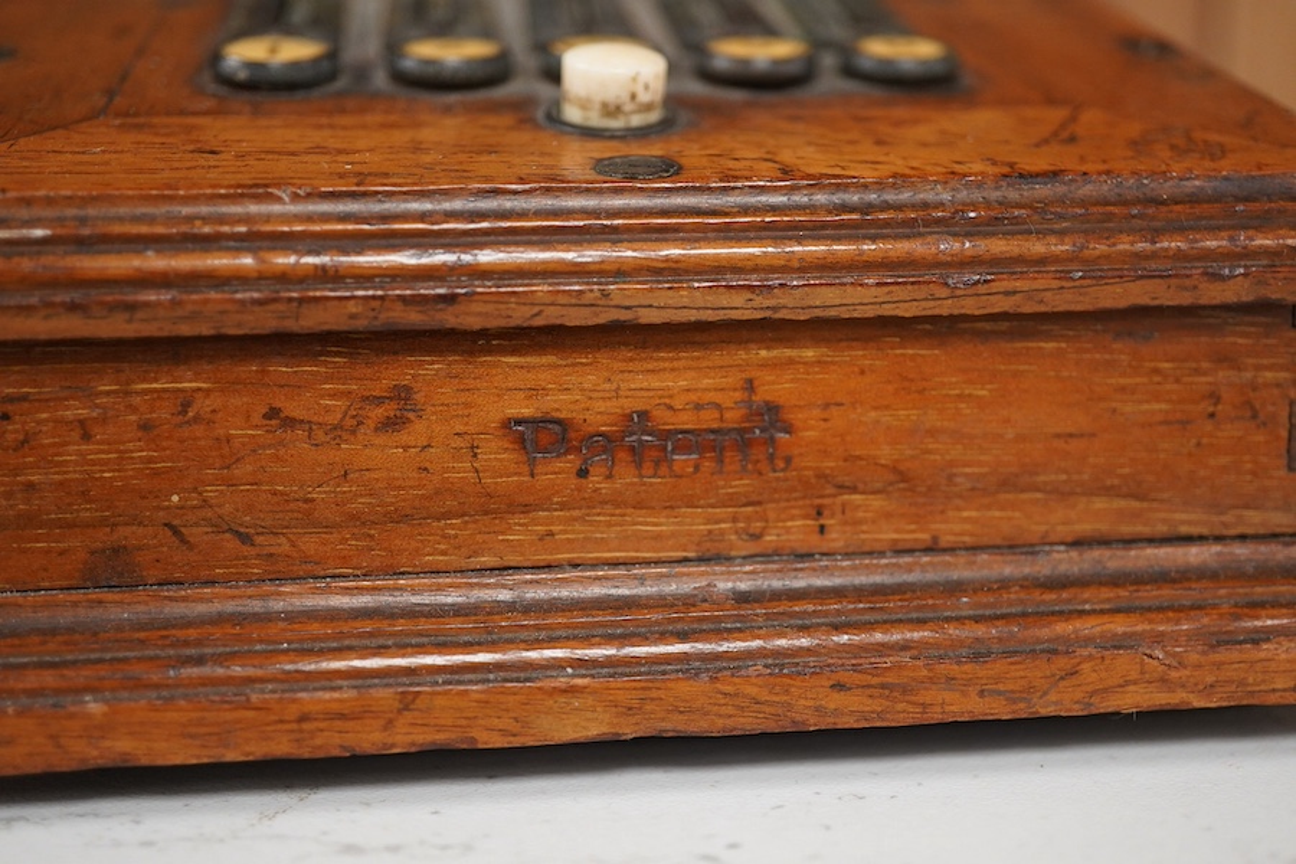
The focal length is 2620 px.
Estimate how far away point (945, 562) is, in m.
0.305
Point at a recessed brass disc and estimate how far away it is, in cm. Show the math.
Pixel: (275, 49)
Endpoints: (221, 49), (331, 48)
Apparent size = √((331 − 221)² + (49 − 48)²) = 110 px
Physical size ≈ 1.4 cm
Distance = focal length × physical size / apparent size = 2620 × 1.4 / 110 = 33.3 cm
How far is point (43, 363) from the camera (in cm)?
28.7
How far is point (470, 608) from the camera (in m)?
0.300
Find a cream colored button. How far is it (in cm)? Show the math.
Pixel: (612, 87)
Endpoints: (562, 88), (666, 85)
Apparent size = √((666 − 562)² + (88 − 85)²) = 104 px
Physical size ≈ 1.2 cm
Distance = focal length × physical size / apparent size = 2620 × 1.2 / 104 = 30.2 cm
